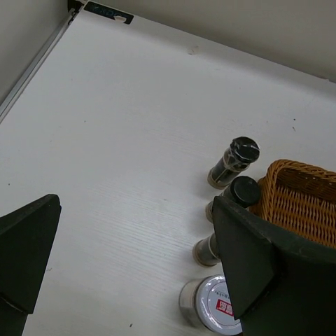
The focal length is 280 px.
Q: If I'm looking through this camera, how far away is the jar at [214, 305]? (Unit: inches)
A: roughly 11.5 inches
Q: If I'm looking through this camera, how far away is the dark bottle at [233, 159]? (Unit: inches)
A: roughly 15.0 inches
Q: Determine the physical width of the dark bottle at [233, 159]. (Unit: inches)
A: roughly 1.4 inches
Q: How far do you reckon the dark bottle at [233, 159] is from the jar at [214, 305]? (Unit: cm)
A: roughly 18.9 centimeters
